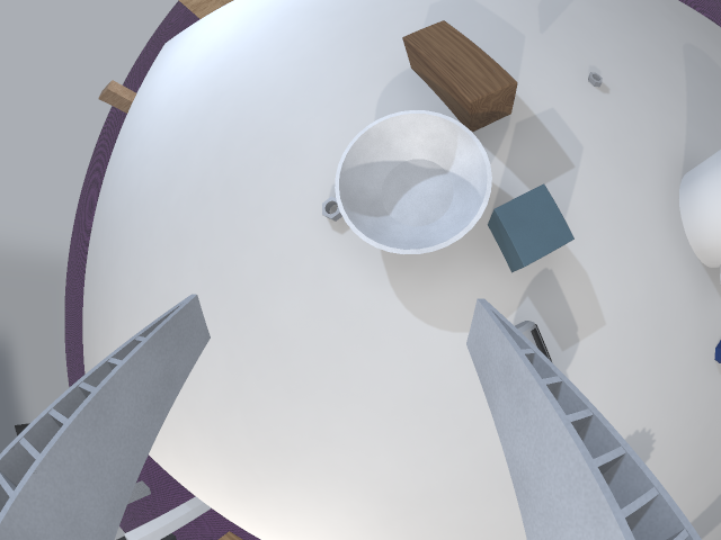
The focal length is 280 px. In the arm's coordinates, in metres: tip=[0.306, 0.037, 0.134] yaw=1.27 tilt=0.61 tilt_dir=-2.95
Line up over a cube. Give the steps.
Cube: pixel (528, 227)
Where the gripper would land, going straight down: (403, 309)
Gap right in the image ~ 0.081 m
Gap up in the image ~ 0.046 m
Image right, in the arm's axes = (cos(yaw), sin(yaw)) = (cos(1.27), sin(1.27)) = (0.296, 0.955)
Image up, in the arm's axes = (-sin(yaw), cos(yaw)) = (-0.955, 0.296)
Move = gap right * image right + gap up * image up = 0.081 * (0.296, 0.955) + 0.046 * (-0.955, 0.296) = (-0.020, 0.091) m
Target = tip + move = (0.306, 0.037) + (-0.020, 0.091) = (0.286, 0.128) m
Length of the move = sqrt((-0.020)**2 + 0.091**2) = 0.093 m
Lined up before moving (within 0.02 m)? 0.093 >= 0.02, so no
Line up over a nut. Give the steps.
Nut: pixel (328, 207)
Where the gripper would land, going straight down: (403, 309)
Gap right in the image ~ -0.059 m
Gap up in the image ~ 0.078 m
Image right, in the arm's axes = (cos(yaw), sin(yaw)) = (cos(1.27), sin(1.27)) = (0.296, 0.955)
Image up, in the arm's axes = (-sin(yaw), cos(yaw)) = (-0.955, 0.296)
Move = gap right * image right + gap up * image up = -0.059 * (0.296, 0.955) + 0.078 * (-0.955, 0.296) = (-0.092, -0.033) m
Target = tip + move = (0.306, 0.037) + (-0.092, -0.033) = (0.214, 0.004) m
Length of the move = sqrt((-0.092)**2 + (-0.033)**2) = 0.098 m
Lined up before moving (within 0.02 m)? 0.098 >= 0.02, so no
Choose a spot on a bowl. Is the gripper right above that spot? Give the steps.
Bowl: pixel (414, 182)
Where the gripper would land, going straight down: (403, 309)
Gap right in the image ~ 0.010 m
Gap up in the image ~ 0.092 m
Image right, in the arm's axes = (cos(yaw), sin(yaw)) = (cos(1.27), sin(1.27)) = (0.296, 0.955)
Image up, in the arm's axes = (-sin(yaw), cos(yaw)) = (-0.955, 0.296)
Move = gap right * image right + gap up * image up = 0.010 * (0.296, 0.955) + 0.092 * (-0.955, 0.296) = (-0.085, 0.037) m
Target = tip + move = (0.306, 0.037) + (-0.085, 0.037) = (0.221, 0.074) m
Length of the move = sqrt((-0.085)**2 + 0.037**2) = 0.093 m
Lined up (within 0.02 m)? 0.093 >= 0.02, so no
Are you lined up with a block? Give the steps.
Block: pixel (461, 74)
Where the gripper would land, going straight down: (403, 309)
Gap right in the image ~ 0.054 m
Gap up in the image ~ 0.159 m
Image right, in the arm's axes = (cos(yaw), sin(yaw)) = (cos(1.27), sin(1.27)) = (0.296, 0.955)
Image up, in the arm's axes = (-sin(yaw), cos(yaw)) = (-0.955, 0.296)
Move = gap right * image right + gap up * image up = 0.054 * (0.296, 0.955) + 0.159 * (-0.955, 0.296) = (-0.136, 0.099) m
Target = tip + move = (0.306, 0.037) + (-0.136, 0.099) = (0.170, 0.136) m
Length of the move = sqrt((-0.136)**2 + 0.099**2) = 0.168 m
Lined up (within 0.02 m)? 0.168 >= 0.02, so no
